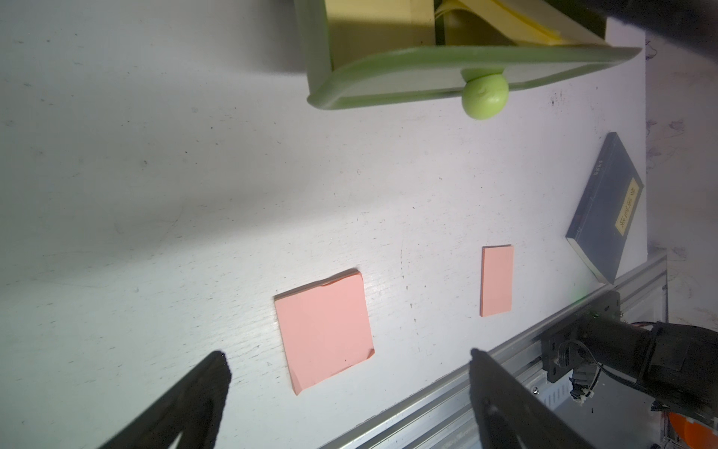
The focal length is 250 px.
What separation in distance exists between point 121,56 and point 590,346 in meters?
0.589

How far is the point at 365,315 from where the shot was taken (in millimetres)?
234

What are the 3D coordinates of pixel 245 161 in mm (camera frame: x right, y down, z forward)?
(-82, -42, 187)

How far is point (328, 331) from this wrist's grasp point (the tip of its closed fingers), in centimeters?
13.2

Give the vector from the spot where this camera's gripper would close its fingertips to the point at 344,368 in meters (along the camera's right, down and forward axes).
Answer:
(-0.010, 0.075, 0.135)

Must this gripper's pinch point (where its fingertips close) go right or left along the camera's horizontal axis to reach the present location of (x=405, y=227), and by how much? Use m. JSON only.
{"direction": "right", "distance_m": 0.049}

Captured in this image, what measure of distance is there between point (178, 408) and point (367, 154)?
20.1cm

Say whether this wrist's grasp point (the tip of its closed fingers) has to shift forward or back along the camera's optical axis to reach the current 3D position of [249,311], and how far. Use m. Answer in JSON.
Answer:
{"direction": "forward", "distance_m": 0.100}

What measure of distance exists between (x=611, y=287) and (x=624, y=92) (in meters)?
0.305

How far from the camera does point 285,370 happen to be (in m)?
0.208

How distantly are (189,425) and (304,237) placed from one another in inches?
5.77

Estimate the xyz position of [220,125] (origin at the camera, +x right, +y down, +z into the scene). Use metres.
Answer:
(-0.096, -0.064, 0.180)

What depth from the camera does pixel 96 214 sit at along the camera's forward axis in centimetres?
15.5

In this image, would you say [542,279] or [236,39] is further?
[542,279]

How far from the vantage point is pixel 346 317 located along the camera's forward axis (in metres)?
0.225

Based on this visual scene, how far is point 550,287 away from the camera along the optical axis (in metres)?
0.358

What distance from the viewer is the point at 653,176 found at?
0.519m

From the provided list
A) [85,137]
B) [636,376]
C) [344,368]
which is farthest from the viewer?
[636,376]

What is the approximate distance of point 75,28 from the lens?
147 millimetres

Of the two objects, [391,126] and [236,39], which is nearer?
[236,39]

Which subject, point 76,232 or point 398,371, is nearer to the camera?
point 76,232

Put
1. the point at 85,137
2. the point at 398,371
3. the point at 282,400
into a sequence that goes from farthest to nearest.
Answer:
1. the point at 398,371
2. the point at 282,400
3. the point at 85,137

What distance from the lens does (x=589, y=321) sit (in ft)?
1.219

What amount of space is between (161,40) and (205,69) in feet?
0.089

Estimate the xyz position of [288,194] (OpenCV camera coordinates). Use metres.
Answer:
(-0.054, -0.020, 0.202)

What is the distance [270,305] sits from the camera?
0.201 metres

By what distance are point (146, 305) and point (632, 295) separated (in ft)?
2.342
